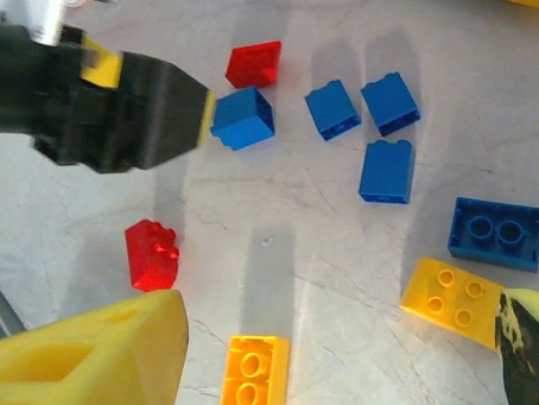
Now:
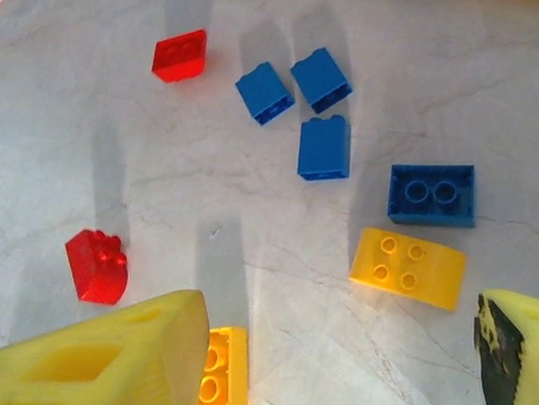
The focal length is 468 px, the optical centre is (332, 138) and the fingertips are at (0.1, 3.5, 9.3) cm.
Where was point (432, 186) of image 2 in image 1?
[496, 224]
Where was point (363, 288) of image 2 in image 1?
[414, 317]
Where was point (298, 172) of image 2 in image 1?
[359, 192]
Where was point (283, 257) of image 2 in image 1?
[333, 274]
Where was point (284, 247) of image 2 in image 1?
[336, 265]
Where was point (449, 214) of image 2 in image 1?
[512, 255]
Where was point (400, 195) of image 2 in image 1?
[463, 229]
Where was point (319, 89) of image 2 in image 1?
[388, 113]
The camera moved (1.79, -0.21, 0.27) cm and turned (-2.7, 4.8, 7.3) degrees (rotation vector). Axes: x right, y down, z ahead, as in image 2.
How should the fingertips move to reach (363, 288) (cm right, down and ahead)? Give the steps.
Match in image 1: (414, 317)
Lens distortion: small
With the camera's turn undone = (414, 317) rotated by (2.7, -4.8, -7.3) degrees = (393, 281)
Disparity in x = 393 − 363 = 30 px
Pixels from centre = 393 − 332 = 61 px
Depth = (focal length × move right − pixels from centre × move ahead) ÷ disparity = (468 × 1.79 − 61 × 0.27) ÷ 30 = (837.72 − 16.47) ÷ 30 = 821.25 ÷ 30 = 27.4 cm
Right of the camera = (x − centre x) × depth ÷ focal length = (363 − 332) × 27.4 ÷ 468 = 1.8 cm
Down from the camera = (y − centre y) × depth ÷ focal length = (288 − 138) × 27.4 ÷ 468 = 8.8 cm
From the fingertips = (right, down, depth) − fingertips = (1.8, 8.8, 27.4) − (0.1, 3.5, 9.3) = (1.7, 5.3, 18.1) cm
Is that point where the fingertips would close? no
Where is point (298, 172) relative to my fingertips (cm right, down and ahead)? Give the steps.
Match in image 1: (359, 192)
Lens distortion: small
With the camera's turn undone = (359, 192) rotated by (2.7, -4.8, -7.3) degrees = (325, 168)
Disparity in x = 325 − 298 = 27 px
Pixels from centre = 325 − 332 = -7 px
Depth = (focal length × move right − pixels from centre × move ahead) ÷ disparity = (468 × 1.79 − (-7) × 0.27) ÷ 27 = (837.72 − (-1.89)) ÷ 27 = 839.61 ÷ 27 = 31.1 cm
Right of the camera = (x − centre x) × depth ÷ focal length = (298 − 332) × 31.1 ÷ 468 = -2.3 cm
Down from the camera = (y − centre y) × depth ÷ focal length = (172 − 138) × 31.1 ÷ 468 = 2.3 cm
From the fingertips = (right, down, depth) − fingertips = (-2.3, 2.3, 31.1) − (0.1, 3.5, 9.3) = (-2.4, -1.2, 21.8) cm
Is that point where the fingertips would close? no
